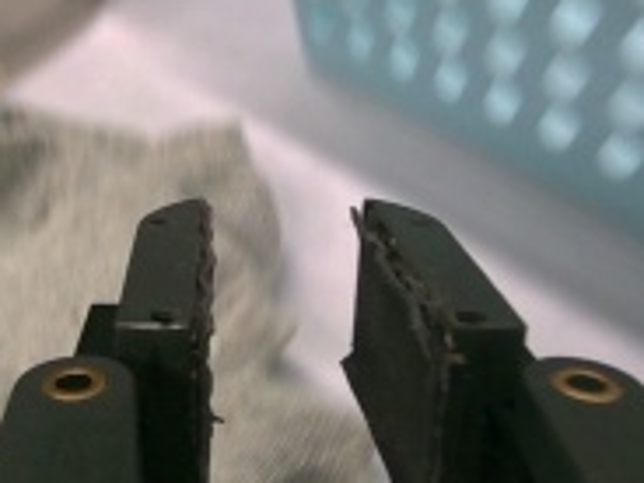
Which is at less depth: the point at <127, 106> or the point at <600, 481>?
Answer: the point at <600, 481>
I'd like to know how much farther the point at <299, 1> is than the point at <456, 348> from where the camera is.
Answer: 14.2 cm
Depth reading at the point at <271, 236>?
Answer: 19.0 cm
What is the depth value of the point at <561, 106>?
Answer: 17.6 cm
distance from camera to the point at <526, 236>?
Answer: 19.2 cm
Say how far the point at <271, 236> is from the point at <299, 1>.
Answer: 7.4 cm
